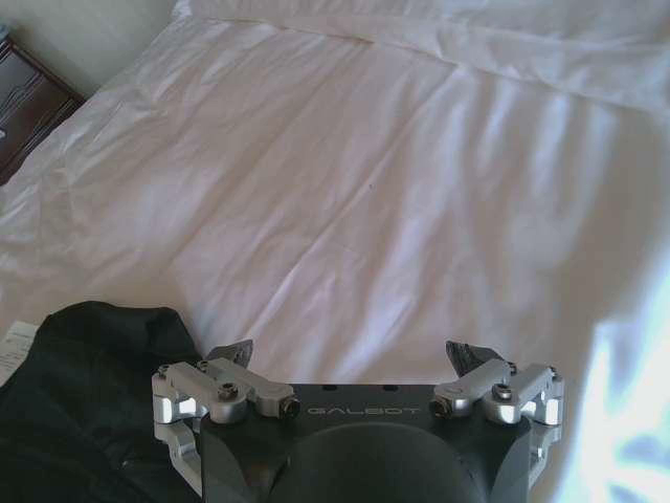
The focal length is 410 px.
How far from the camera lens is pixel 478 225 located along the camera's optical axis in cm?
31.0

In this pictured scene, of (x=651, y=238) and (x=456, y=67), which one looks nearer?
(x=651, y=238)

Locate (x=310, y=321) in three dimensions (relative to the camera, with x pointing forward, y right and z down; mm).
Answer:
(350, -18, 56)

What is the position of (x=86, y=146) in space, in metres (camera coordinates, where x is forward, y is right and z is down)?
(1.062, -0.640, -0.285)

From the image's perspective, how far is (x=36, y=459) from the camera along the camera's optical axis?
42.2 cm

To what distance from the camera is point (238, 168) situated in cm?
54.6

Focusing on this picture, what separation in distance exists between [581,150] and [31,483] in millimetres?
579

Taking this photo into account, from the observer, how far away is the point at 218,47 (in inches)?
32.87

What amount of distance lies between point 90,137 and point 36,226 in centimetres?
31.4

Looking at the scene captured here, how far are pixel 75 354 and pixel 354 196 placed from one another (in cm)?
34.1

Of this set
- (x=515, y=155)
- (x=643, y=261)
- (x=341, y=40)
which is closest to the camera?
(x=643, y=261)

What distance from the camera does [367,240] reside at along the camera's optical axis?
36.0cm

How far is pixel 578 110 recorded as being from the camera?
0.308 meters

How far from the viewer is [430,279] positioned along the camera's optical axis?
1.015 feet

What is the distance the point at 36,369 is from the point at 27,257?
18.60 inches

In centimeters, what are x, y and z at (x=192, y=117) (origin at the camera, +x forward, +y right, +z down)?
(72.6, -24.7, -24.4)

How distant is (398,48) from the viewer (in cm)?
47.4

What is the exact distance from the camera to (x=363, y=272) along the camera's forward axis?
0.345 m

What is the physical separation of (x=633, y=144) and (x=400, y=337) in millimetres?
204

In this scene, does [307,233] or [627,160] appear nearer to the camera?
[627,160]

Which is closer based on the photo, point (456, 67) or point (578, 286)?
point (578, 286)

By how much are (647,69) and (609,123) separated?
0.040 m

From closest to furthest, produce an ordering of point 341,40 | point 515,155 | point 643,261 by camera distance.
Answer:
1. point 643,261
2. point 515,155
3. point 341,40
